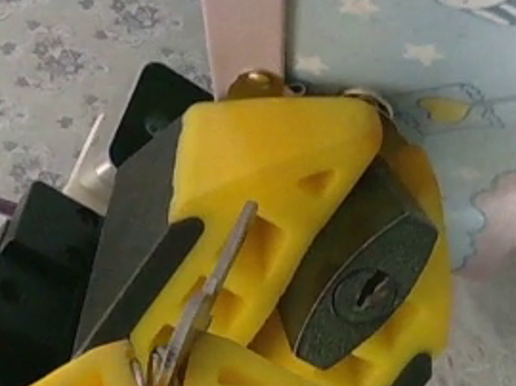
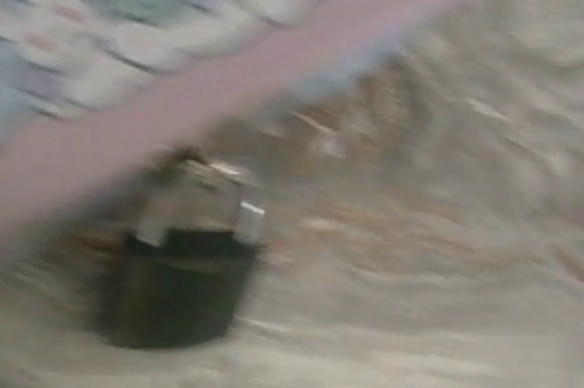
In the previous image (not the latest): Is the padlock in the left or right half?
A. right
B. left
A

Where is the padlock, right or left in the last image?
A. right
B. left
B

